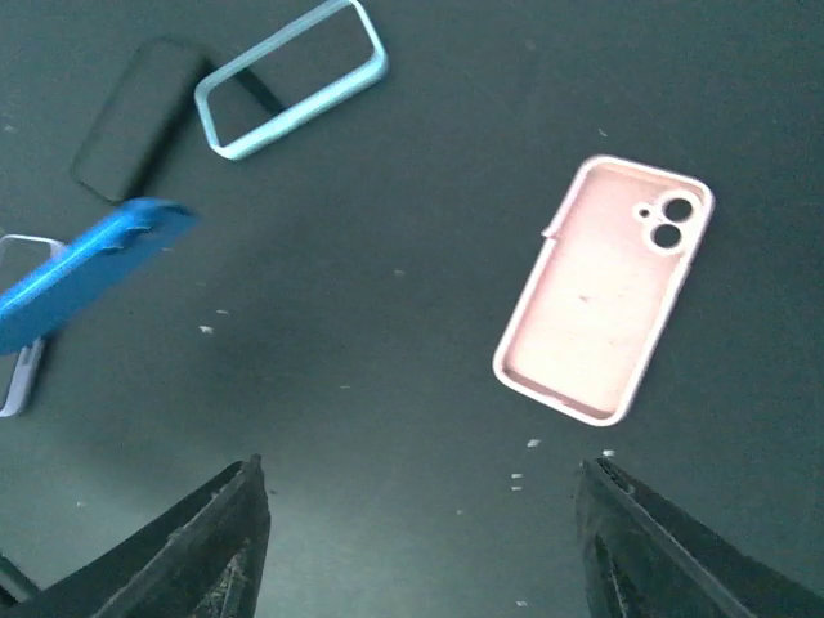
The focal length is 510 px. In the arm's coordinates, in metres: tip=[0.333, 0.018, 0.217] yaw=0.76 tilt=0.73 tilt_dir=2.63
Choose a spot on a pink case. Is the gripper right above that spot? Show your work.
Pink case: at (605, 290)
Going straight down, the gripper lands at: (513, 449)
Error right in the picture ≈ 0.059 m
Error up in the picture ≈ 0.091 m
Picture right, in the arm's axes = (cos(yaw), sin(yaw)) = (cos(0.76), sin(0.76)) = (0.725, 0.689)
Picture up, in the arm's axes = (-sin(yaw), cos(yaw)) = (-0.689, 0.725)
Move = error right × picture right + error up × picture up = 0.059 × (0.725, 0.689) + 0.091 × (-0.689, 0.725) = (-0.020, 0.107) m
Target = tip + move = (0.333, 0.018) + (-0.020, 0.107) = (0.313, 0.125) m
Length of the move = √((-0.020)² + 0.107²) = 0.109 m
Lined up (within 0.02 m)? 0.109 ≥ 0.02, so no
